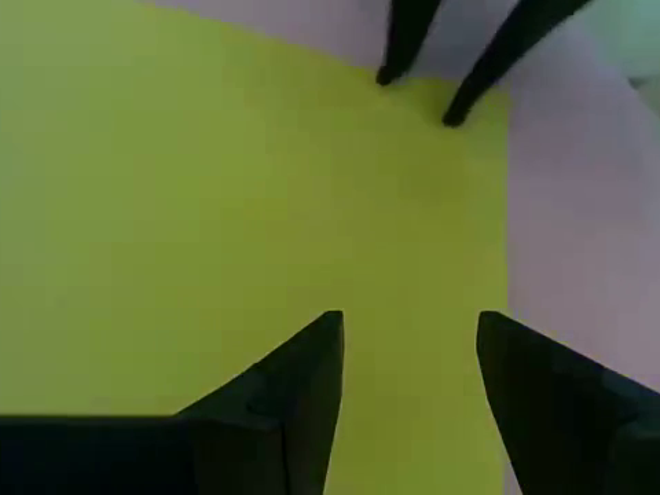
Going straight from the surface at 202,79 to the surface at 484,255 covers 12.9 centimetres.
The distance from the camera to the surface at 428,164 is 17.5 centimetres.
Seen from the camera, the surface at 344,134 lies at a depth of 17.6 centimetres.
